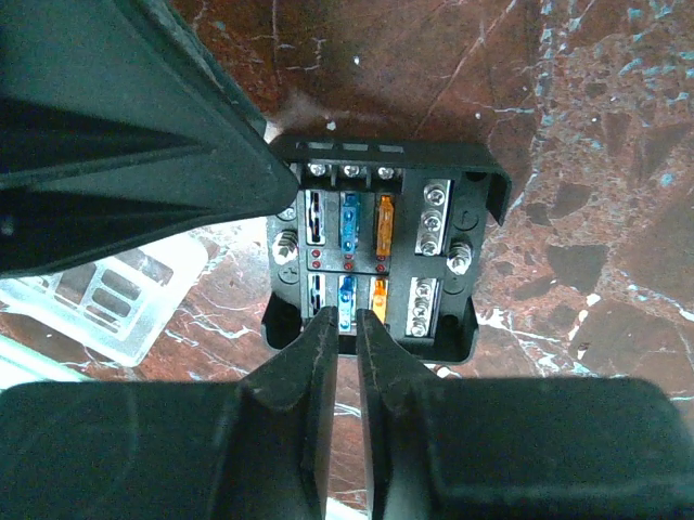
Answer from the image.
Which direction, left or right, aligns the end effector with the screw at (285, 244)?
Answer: left
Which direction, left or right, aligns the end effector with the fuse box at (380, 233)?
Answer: right
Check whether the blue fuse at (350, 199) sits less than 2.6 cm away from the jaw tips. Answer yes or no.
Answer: no
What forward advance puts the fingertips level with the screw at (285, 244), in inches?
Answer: 1.2 in
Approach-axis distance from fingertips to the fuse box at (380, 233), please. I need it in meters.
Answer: 0.022 m
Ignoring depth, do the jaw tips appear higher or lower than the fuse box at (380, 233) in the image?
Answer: lower
